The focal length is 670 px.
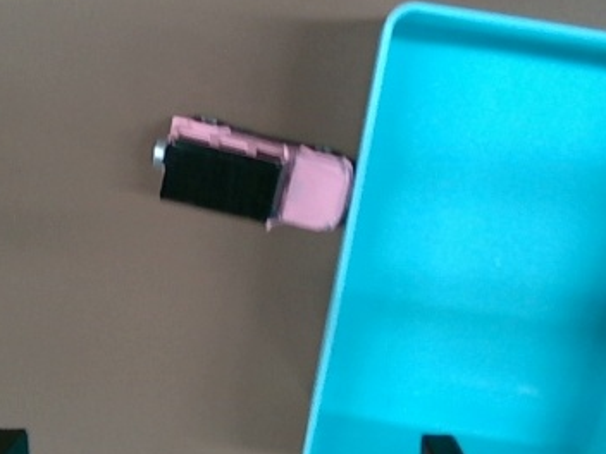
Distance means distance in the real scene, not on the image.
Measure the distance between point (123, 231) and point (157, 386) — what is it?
0.128 metres

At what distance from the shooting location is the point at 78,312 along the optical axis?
499 millimetres

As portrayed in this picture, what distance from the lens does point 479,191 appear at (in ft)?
1.529

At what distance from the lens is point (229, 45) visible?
43.8 cm

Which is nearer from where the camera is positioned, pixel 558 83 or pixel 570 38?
pixel 570 38

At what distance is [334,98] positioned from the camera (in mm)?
449

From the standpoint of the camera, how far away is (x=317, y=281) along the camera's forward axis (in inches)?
19.32

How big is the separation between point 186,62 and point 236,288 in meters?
0.166

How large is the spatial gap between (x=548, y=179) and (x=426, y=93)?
4.11 inches

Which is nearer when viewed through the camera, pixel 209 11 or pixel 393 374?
pixel 209 11

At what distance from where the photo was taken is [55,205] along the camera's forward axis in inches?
18.61

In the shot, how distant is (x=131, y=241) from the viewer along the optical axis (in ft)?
1.580

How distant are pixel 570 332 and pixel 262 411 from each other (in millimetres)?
239

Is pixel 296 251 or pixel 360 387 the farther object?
pixel 360 387

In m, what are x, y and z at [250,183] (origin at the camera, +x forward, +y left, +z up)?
(0.414, 0.033, 0.027)

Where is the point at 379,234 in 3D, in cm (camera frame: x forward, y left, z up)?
(47.8, -5.4, -0.5)

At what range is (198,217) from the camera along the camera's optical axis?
0.476 m

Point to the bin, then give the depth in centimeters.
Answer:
[548, 305], 49.1 centimeters
